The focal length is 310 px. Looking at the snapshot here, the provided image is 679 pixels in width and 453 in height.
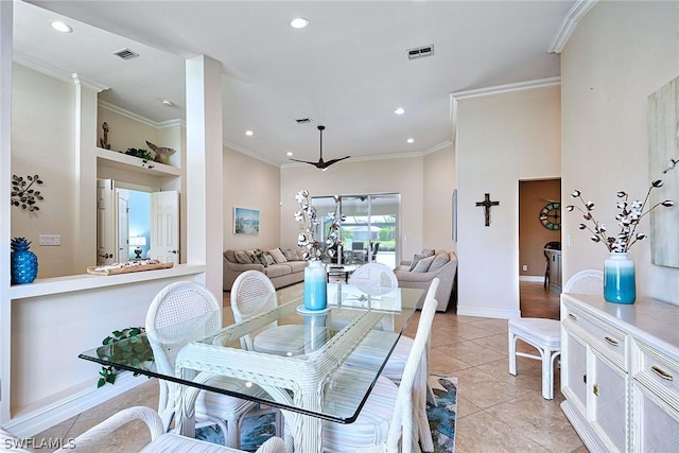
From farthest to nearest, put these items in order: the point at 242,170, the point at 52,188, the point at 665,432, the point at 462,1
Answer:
the point at 242,170 → the point at 52,188 → the point at 462,1 → the point at 665,432

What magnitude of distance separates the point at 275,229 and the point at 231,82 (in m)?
4.98

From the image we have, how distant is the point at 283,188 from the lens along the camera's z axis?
8.78 meters

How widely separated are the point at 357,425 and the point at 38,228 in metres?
4.45

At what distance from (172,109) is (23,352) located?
3.99 meters

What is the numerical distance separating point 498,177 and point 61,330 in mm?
4866

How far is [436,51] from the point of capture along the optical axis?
3277 millimetres

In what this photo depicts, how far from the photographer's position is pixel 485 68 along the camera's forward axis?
3.65 m

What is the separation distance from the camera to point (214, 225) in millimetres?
3199

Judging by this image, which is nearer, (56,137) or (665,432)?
(665,432)

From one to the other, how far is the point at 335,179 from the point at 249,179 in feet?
7.37

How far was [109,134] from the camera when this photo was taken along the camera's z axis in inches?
185

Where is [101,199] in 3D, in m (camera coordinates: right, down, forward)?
(-3.35, -0.37, 4.34)

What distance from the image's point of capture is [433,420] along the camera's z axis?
6.59 ft

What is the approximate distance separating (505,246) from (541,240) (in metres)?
4.39

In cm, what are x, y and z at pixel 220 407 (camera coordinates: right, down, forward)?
(-56, 85, 145)

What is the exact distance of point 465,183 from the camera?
446 cm

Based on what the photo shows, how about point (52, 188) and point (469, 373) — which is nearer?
point (469, 373)

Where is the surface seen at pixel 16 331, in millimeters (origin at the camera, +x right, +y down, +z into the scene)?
(-1998, 650, 1905)

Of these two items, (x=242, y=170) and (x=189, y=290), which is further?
(x=242, y=170)

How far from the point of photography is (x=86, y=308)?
7.35 feet

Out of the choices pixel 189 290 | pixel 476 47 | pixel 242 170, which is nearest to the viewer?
pixel 189 290

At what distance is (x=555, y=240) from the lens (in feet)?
24.7
